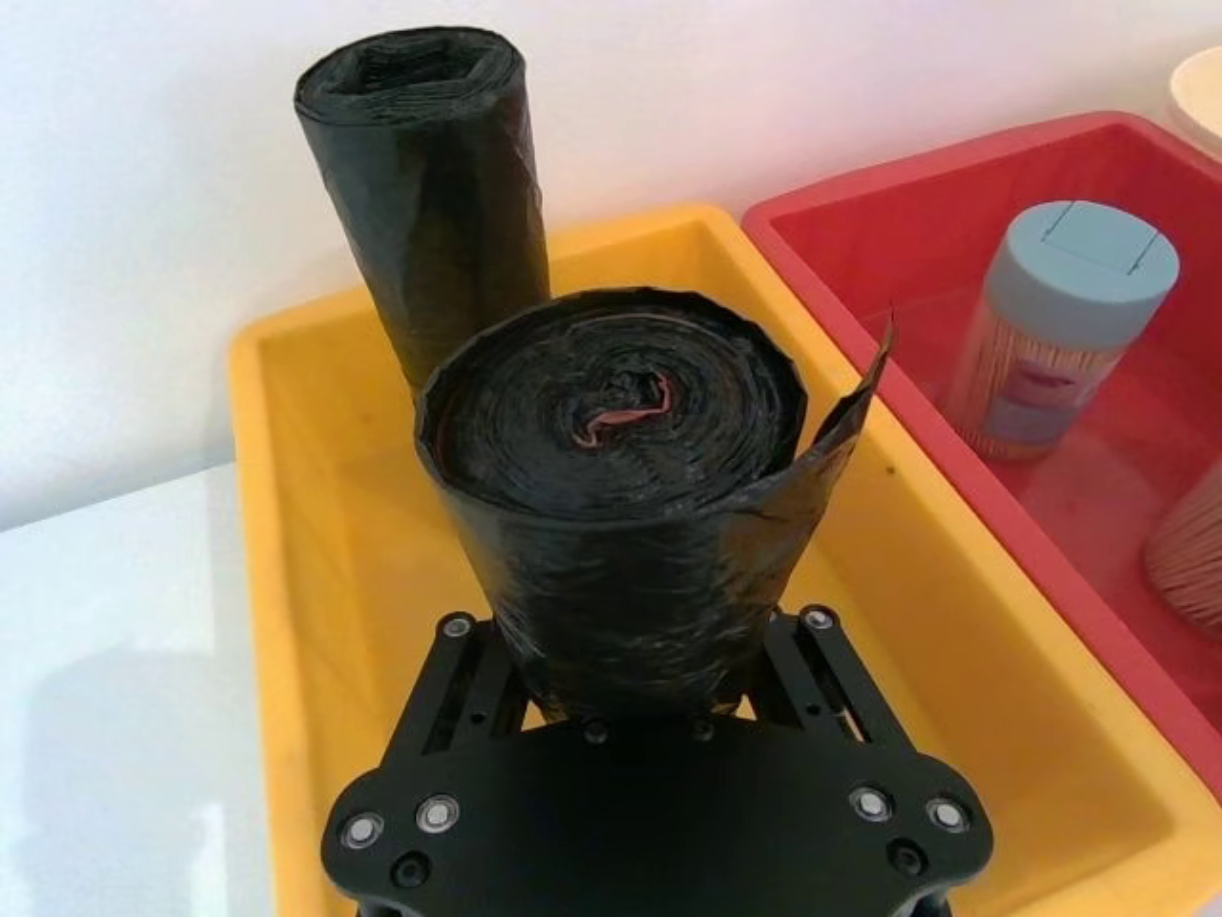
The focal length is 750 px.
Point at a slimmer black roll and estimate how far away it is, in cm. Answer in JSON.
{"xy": [413, 115], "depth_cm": 14.5}
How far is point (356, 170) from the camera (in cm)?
15.2
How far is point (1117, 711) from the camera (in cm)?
15.6
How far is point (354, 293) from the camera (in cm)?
26.1
